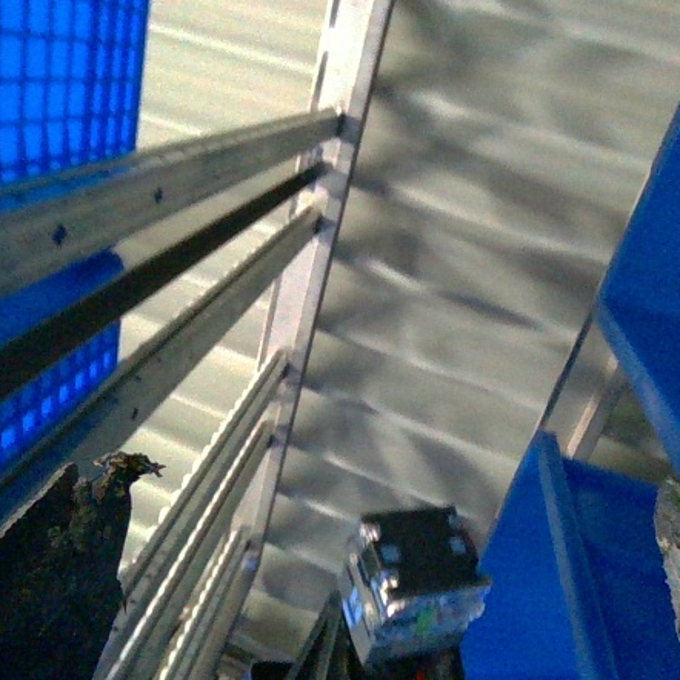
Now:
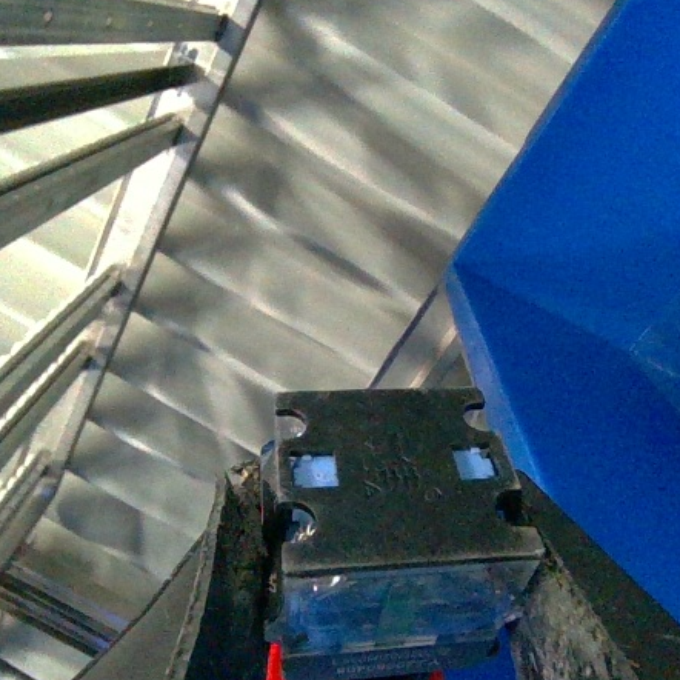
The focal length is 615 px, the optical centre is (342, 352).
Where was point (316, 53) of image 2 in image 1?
[428, 121]
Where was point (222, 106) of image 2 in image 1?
[352, 189]
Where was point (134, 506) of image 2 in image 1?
[328, 570]
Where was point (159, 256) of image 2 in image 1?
[318, 334]
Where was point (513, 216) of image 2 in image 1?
[655, 241]
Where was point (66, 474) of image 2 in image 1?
[266, 546]
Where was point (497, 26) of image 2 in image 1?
[602, 50]
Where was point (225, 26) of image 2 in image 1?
[344, 122]
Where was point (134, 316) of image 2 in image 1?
[305, 392]
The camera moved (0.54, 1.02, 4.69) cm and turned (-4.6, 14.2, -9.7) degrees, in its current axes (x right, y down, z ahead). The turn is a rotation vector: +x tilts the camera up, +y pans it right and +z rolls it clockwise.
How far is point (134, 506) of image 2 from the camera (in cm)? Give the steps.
Same point in image 1: (328, 570)
Lens distortion: small
Without the rotation = (328, 570) rotated by (4.6, -14.2, 9.7) degrees = (141, 506)
Shift in x = 141 − 134 = 7 px, too small to triangulate
Estimated depth ≈ 131.4 cm
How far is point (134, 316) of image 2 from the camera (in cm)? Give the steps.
Same point in image 1: (305, 392)
Lens distortion: small
Without the rotation = (305, 392) rotated by (4.6, -14.2, 9.7) degrees = (145, 323)
Shift in x = 145 − 134 = 11 px
Pixels from centre = 145 − 342 = -197 px
Depth = (focal length × move right − pixels from centre × move ahead) ÷ shift = (615 × 0.54 − (-197) × 4.69) ÷ 11 = (332.1 − (-923.93)) ÷ 11 = 1256.03 ÷ 11 = 114.2 cm
